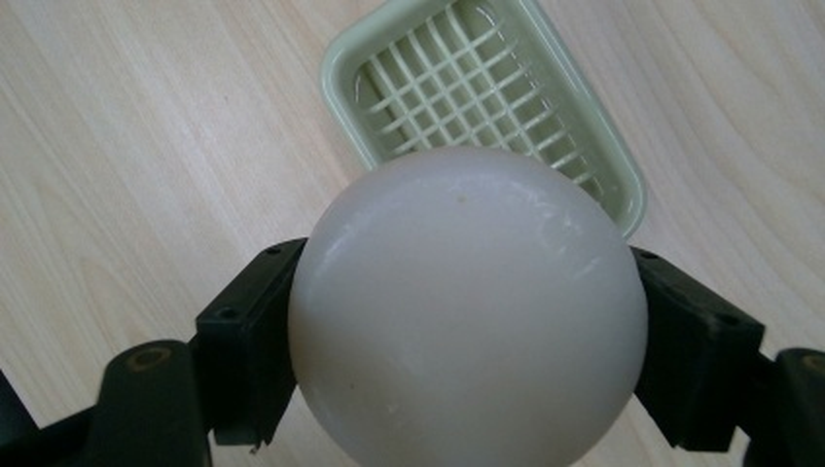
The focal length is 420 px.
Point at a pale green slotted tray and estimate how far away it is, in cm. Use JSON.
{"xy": [487, 96], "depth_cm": 16.9}
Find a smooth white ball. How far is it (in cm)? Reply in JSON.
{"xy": [467, 300], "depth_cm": 7.1}
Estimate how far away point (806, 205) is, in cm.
18.0
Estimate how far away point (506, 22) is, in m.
0.157
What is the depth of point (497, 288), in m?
0.071
